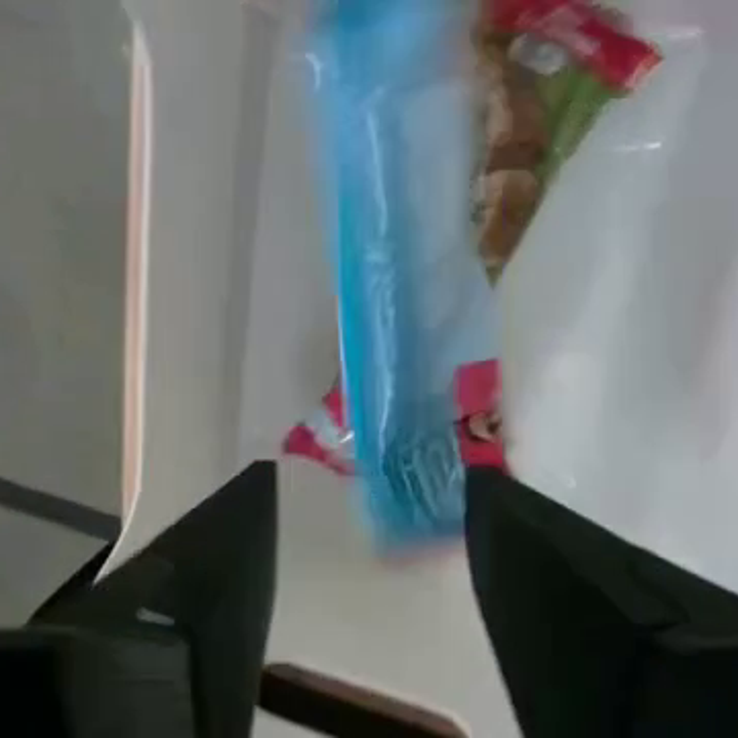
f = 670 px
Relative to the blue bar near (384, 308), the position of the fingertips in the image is lower.
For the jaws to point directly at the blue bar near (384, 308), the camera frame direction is up.
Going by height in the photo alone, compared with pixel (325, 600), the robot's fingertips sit higher.
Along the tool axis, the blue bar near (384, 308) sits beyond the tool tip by 4 cm.
